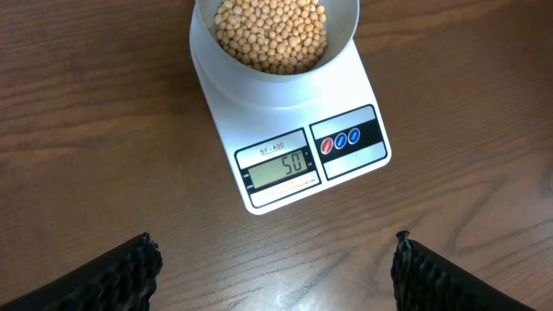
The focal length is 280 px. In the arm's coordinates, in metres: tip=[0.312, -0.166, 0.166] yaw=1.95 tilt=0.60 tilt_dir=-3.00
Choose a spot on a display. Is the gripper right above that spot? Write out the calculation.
Display: at (287, 165)
Where the gripper would land: (247, 214)
Error right in the picture ~ 0.034 m
Error up in the picture ~ 0.046 m
Picture right, in the arm's axes = (cos(yaw), sin(yaw)) = (cos(1.95), sin(1.95)) = (-0.370, 0.929)
Picture up, in the arm's axes = (-sin(yaw), cos(yaw)) = (-0.929, -0.370)
Move = error right * picture right + error up * picture up = 0.034 * (-0.370, 0.929) + 0.046 * (-0.929, -0.370) = (-0.055, 0.015) m
Target = tip + move = (0.312, -0.166) + (-0.055, 0.015) = (0.257, -0.151) m
Length of the move = sqrt((-0.055)**2 + 0.015**2) = 0.057 m
Lined up (within 0.02 m)? 0.057 >= 0.02, so no
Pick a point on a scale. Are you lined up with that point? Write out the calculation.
Scale: at (300, 126)
Where the gripper would land: (247, 214)
Error right in the picture ~ 0.044 m
Error up in the picture ~ 0.081 m
Picture right, in the arm's axes = (cos(yaw), sin(yaw)) = (cos(1.95), sin(1.95)) = (-0.370, 0.929)
Picture up, in the arm's axes = (-sin(yaw), cos(yaw)) = (-0.929, -0.370)
Move = error right * picture right + error up * picture up = 0.044 * (-0.370, 0.929) + 0.081 * (-0.929, -0.370) = (-0.092, 0.011) m
Target = tip + move = (0.312, -0.166) + (-0.092, 0.011) = (0.220, -0.155) m
Length of the move = sqrt((-0.092)**2 + 0.011**2) = 0.093 m
Lined up (within 0.02 m)? 0.093 >= 0.02, so no
